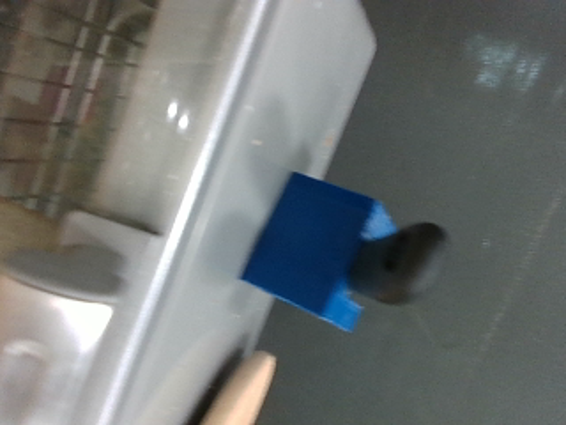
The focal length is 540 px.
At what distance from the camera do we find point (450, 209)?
1.466 ft

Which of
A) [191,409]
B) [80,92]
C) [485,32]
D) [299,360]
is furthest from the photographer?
[299,360]

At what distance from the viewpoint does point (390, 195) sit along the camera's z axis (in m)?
0.46

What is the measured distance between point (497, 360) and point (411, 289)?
0.34m

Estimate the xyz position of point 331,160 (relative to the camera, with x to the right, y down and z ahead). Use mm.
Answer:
(35, -44, 474)

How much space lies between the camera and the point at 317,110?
23.1cm

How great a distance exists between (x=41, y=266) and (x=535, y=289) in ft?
1.35

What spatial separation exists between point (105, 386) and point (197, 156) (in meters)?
0.07

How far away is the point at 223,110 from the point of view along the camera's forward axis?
13.9 centimetres

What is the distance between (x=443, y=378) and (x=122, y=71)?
34.3 centimetres

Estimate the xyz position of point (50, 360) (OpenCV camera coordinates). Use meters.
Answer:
(-0.042, 0.026, 0.094)

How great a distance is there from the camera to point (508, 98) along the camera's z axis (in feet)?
1.41

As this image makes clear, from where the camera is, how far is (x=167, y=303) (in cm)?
15.5

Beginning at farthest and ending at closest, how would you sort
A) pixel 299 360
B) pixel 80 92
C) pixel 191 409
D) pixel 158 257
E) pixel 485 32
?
pixel 299 360 > pixel 485 32 > pixel 80 92 > pixel 191 409 > pixel 158 257

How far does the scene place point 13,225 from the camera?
23.4cm

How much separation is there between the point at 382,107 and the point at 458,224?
4.56 inches

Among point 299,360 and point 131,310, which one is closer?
point 131,310

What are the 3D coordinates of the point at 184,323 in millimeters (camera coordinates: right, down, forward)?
(-35, 37, 177)

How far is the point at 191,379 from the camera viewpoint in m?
0.21

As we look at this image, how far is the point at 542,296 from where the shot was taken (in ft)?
1.41

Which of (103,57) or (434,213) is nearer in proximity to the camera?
(103,57)

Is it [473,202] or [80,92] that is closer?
[80,92]

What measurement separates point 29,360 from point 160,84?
72 mm
